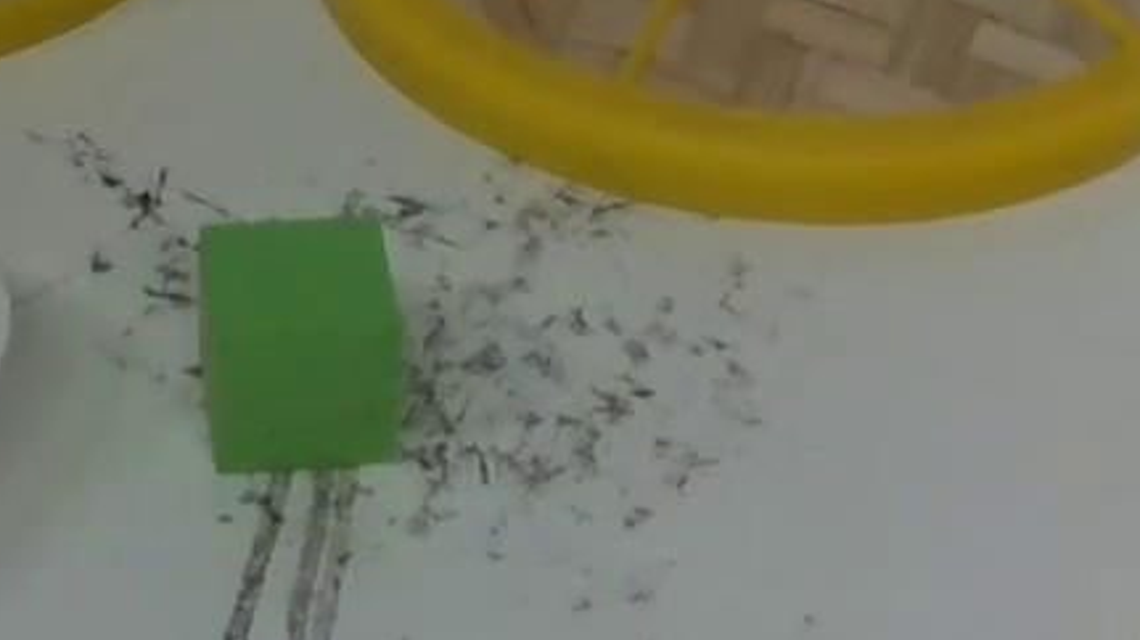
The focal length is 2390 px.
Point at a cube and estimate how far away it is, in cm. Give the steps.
Position in the image: (292, 294)
Edges: (296, 220), (307, 468)
Span in pixels = √((307 − 296)² + (468 − 220)²) = 248 px
Actual span ≈ 4.7 cm
Distance = focal length × actual span ÷ span in pixels = 2390 × 4.7 ÷ 248 = 45.3 cm
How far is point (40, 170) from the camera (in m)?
0.52
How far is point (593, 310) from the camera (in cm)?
49.0
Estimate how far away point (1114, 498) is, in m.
0.45
